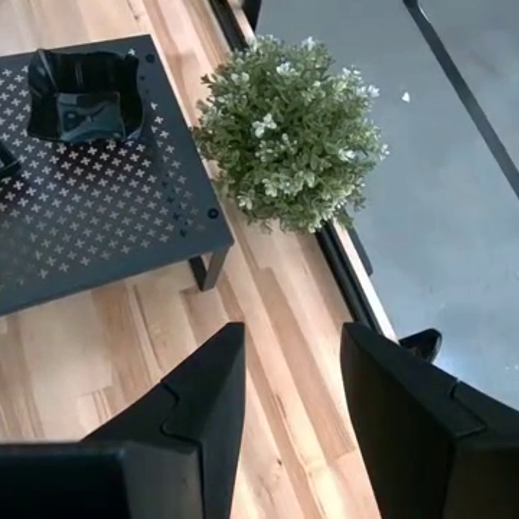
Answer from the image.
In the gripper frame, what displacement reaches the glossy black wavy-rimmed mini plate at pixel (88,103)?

Left: 15.8 cm, then up: 4.1 cm, then forward: 33.6 cm.

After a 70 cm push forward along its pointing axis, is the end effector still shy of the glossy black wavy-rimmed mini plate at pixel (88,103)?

No.

